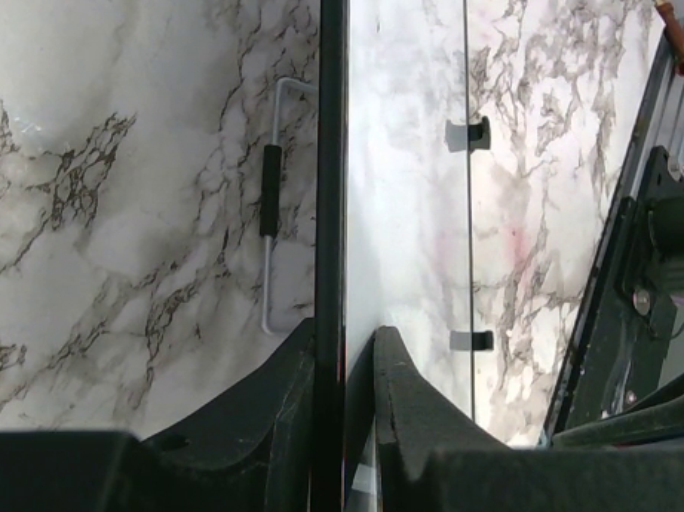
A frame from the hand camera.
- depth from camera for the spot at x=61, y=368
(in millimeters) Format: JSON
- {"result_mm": 266}
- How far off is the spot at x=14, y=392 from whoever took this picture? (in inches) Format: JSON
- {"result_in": 10.0}
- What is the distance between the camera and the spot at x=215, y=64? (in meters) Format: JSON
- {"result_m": 0.331}
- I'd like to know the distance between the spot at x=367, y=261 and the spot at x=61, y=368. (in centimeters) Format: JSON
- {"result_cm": 19.3}
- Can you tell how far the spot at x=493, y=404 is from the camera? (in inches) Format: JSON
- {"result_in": 17.0}
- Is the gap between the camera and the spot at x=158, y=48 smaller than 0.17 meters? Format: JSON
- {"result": false}
